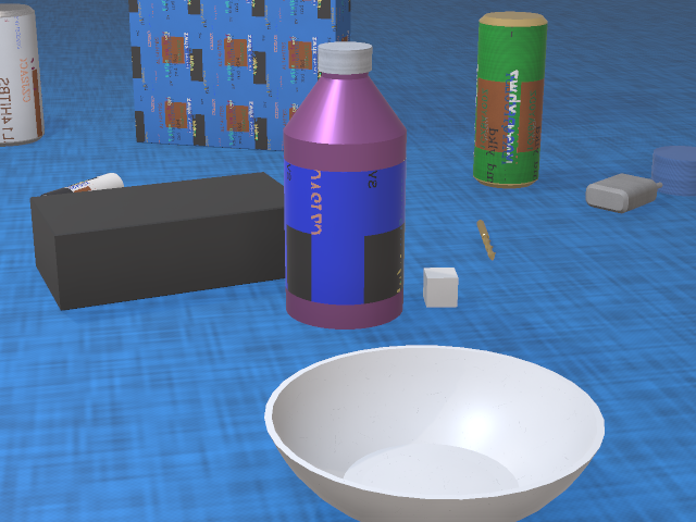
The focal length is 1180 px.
**In terms of distance to the camera, which is greater: the plug at (621, 193) or pixel (367, 153)?**
plug at (621, 193)

**dist the box at (159, 238) to the bottle at (345, 198)? In m, please. Just the number.**
0.129

**Say the depth of the bottle at (345, 198). In m, please. Just the number.**
0.646

**What depth does the camera see the box at (159, 238) at? In m, please. Just the number.**
0.707

**I'm checking: pixel (173, 35) further than 0.6 meters from the camera?**
yes

